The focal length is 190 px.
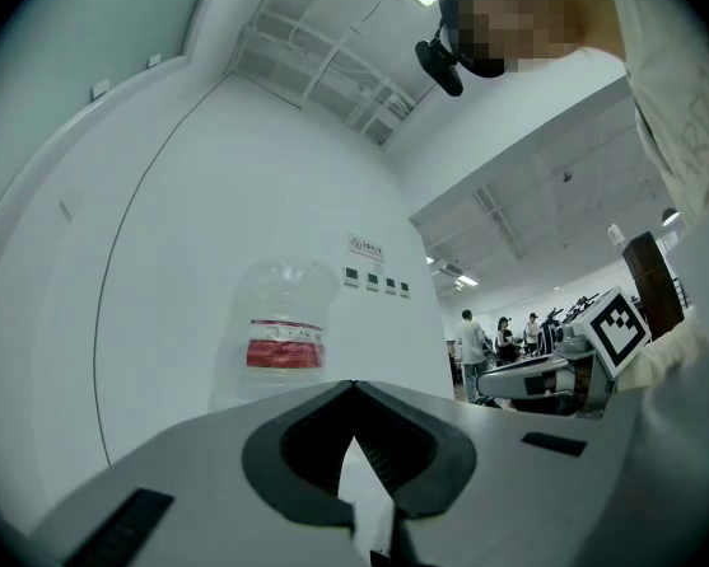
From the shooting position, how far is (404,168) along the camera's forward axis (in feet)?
5.899

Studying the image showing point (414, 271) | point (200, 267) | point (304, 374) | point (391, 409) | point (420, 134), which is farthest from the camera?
point (420, 134)

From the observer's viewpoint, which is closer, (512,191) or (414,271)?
(414,271)

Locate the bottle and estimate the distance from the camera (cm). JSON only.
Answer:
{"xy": [284, 337], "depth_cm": 39.4}

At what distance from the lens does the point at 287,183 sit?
0.898 meters

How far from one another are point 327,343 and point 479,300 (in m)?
6.354

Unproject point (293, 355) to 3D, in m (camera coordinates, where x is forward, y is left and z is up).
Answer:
(0.392, 0.133, -0.156)

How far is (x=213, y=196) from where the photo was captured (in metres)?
0.631

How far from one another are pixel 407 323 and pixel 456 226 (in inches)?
132.15

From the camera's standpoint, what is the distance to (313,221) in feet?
3.021

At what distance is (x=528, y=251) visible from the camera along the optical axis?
14.392 feet

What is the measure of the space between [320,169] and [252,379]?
120.5 centimetres

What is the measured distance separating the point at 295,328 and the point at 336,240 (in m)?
0.642

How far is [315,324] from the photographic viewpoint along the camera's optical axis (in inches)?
18.33

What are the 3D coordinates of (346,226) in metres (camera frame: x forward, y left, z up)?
(1.057, 0.044, 0.321)

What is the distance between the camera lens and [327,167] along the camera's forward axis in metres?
1.172

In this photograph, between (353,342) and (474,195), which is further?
(474,195)

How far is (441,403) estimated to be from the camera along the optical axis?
72 mm
